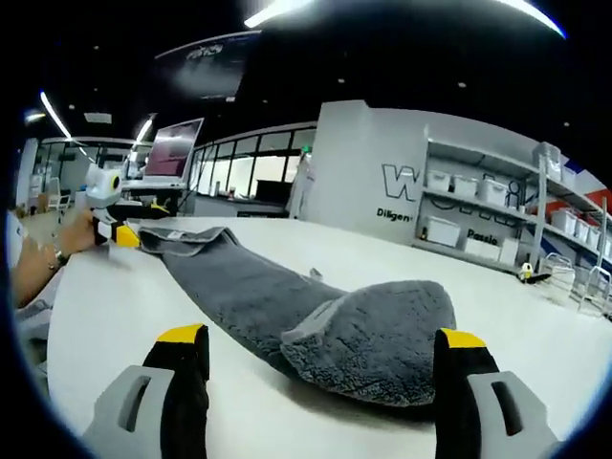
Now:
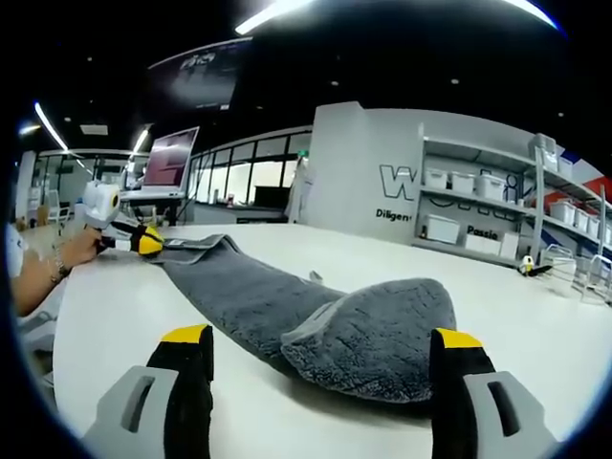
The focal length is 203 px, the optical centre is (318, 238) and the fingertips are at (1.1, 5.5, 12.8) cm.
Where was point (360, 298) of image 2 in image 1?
[362, 298]
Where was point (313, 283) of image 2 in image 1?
[312, 280]
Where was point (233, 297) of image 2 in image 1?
[231, 291]
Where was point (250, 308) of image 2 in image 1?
[248, 302]
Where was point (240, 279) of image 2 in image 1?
[239, 273]
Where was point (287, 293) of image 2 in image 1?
[286, 288]
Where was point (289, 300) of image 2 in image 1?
[288, 296]
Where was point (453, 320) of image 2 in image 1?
[454, 324]
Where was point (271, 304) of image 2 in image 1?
[269, 299]
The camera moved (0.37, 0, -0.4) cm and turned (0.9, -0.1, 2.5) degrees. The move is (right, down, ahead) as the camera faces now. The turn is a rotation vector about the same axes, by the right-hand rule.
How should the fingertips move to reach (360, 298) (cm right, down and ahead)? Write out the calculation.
Same point in image 1: (362, 298)
Lens distortion: small
With the camera's turn undone = (362, 298) rotated by (-0.9, 0.1, -2.5) degrees = (365, 300)
Shift in x = 365 − 360 = 5 px, too small to triangulate
Depth ≈ 19.7 cm
Right of the camera ≈ 4.3 cm
Down from the camera ≈ 6.2 cm
Offset = (right, down, depth) − fingertips = (4.3, 6.2, 19.7) − (1.1, 5.5, 12.8) = (3.2, 0.7, 6.9) cm
Between the fingers? no
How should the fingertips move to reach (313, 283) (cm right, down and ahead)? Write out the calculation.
Same point in image 1: (312, 280)
Lens distortion: small
With the camera's turn undone = (312, 280) rotated by (-0.9, 0.1, -2.5) degrees = (314, 284)
Shift in x = 314 − 313 = 1 px, too small to triangulate
Depth ≈ 31.2 cm
Right of the camera ≈ -0.9 cm
Down from the camera ≈ 7.1 cm
Offset = (right, down, depth) − fingertips = (-0.9, 7.1, 31.2) − (1.1, 5.5, 12.8) = (-2.0, 1.6, 18.4) cm
Between the fingers? no
